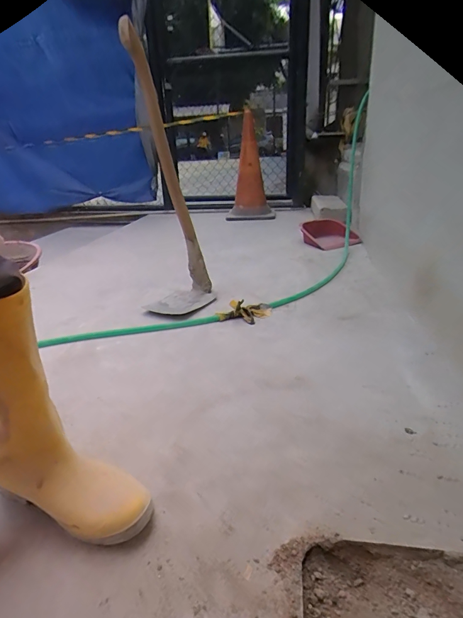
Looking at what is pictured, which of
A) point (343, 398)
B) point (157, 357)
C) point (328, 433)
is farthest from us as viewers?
point (157, 357)

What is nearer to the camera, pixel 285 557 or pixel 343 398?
pixel 285 557

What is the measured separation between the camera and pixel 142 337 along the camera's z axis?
3.257 ft

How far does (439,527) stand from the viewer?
0.48m

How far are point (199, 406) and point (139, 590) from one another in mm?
337

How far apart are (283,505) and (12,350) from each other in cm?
41.0

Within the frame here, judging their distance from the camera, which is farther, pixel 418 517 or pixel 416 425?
pixel 416 425

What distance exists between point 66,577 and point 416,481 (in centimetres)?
48.9

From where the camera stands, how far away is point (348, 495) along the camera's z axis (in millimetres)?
530

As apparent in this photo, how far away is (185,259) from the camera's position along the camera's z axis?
2.64 meters

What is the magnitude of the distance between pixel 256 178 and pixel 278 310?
177.2cm

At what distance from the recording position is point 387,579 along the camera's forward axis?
1.495 feet

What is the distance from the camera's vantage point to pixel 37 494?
489 millimetres

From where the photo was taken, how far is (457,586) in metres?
0.43

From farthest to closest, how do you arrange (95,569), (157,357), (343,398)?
(157,357) > (343,398) > (95,569)

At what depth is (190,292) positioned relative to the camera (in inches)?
50.79

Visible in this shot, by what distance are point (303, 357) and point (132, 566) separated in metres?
0.55

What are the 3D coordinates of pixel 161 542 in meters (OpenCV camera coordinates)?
(-0.092, 0.305, 0.480)

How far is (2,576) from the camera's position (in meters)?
0.45

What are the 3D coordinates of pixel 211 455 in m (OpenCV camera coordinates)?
(-0.032, 0.240, 0.601)

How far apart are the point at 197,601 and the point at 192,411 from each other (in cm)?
33.4

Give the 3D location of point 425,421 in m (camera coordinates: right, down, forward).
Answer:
(0.347, 0.201, 0.655)

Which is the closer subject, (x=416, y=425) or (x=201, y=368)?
(x=416, y=425)
